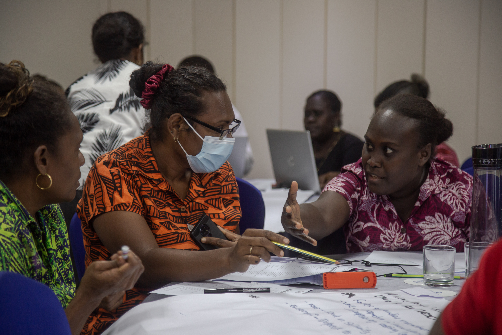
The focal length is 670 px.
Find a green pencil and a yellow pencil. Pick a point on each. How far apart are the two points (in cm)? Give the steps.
Green pencil: pixel (414, 276), depth: about 140.8 cm
Yellow pencil: pixel (306, 253), depth: about 141.4 cm
Difference in the image plane: about 23.1 cm
Depth difference = 141.4 - 140.8 = 0.6 cm
Distance = sqrt(difference in the image plane^2 + depth difference^2) = sqrt(23.1^2 + 0.6^2) = 23.1 cm
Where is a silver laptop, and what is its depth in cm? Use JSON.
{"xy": [293, 158], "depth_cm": 262.7}
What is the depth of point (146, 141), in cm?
160.2
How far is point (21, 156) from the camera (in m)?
1.254
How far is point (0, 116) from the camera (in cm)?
122.0
